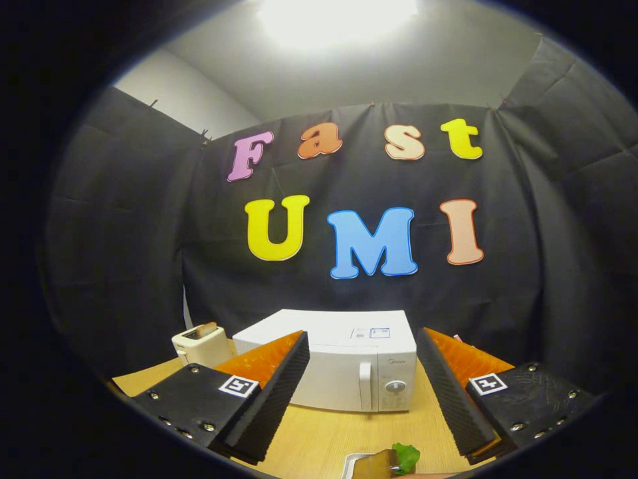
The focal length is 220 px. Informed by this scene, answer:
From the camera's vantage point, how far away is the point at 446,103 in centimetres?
77.1

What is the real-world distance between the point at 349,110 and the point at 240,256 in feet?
3.166

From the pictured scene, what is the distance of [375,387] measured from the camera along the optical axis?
32.8 cm

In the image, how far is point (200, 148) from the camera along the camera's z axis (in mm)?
1149

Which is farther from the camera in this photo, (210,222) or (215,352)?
(210,222)

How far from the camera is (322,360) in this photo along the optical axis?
0.365 metres

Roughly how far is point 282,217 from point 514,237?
0.946m

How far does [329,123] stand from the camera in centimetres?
93.5

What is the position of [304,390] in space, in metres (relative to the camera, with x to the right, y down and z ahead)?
(-0.057, 0.392, 0.387)

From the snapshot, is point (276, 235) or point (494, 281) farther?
point (276, 235)

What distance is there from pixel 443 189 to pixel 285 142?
78.9 cm

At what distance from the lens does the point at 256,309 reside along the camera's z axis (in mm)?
892

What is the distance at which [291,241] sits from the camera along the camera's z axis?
0.882m

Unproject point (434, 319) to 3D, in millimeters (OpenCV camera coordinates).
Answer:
(406, 334, 659)

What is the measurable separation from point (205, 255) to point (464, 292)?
46.43 inches

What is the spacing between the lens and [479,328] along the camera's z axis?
0.584 meters

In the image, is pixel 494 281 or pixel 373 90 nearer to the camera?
pixel 494 281
